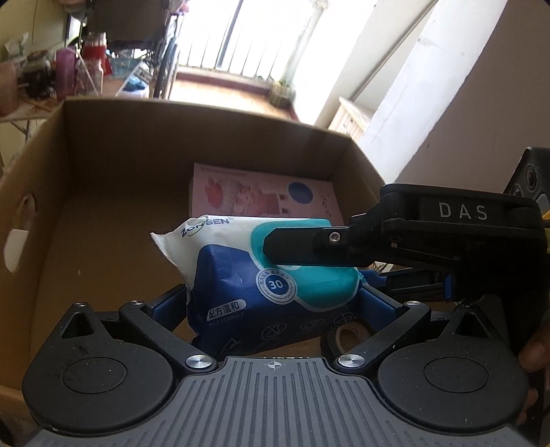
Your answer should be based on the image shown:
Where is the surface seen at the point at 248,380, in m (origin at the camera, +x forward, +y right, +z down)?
(0.054, -0.006, 0.038)

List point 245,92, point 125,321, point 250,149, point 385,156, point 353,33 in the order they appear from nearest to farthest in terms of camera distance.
point 125,321, point 250,149, point 385,156, point 353,33, point 245,92

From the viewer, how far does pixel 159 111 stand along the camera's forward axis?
24.6 centimetres

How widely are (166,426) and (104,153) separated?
30.8 centimetres

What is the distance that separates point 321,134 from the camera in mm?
326

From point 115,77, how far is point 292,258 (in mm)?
869

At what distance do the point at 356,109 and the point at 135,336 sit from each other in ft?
4.782

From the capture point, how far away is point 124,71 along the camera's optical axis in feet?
2.186

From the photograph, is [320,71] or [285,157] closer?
[285,157]

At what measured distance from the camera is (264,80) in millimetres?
1872

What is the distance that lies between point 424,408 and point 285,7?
2115 mm

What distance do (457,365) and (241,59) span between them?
7.116ft

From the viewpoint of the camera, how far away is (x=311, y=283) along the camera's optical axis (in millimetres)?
127

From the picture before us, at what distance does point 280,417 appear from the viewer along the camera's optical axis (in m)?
0.042

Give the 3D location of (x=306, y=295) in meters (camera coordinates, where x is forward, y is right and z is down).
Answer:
(0.123, 0.016, 0.034)

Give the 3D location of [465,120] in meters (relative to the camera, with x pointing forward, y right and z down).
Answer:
(0.530, 0.540, -0.293)

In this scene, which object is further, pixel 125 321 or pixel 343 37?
pixel 343 37

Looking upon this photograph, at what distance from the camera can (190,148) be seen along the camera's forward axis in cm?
29.0

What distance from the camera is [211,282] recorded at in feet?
0.369

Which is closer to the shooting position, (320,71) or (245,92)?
(320,71)

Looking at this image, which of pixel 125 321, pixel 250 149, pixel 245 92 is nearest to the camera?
pixel 125 321

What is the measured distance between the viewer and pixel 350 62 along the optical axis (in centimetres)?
119.5

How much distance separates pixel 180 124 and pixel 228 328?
24.0 centimetres
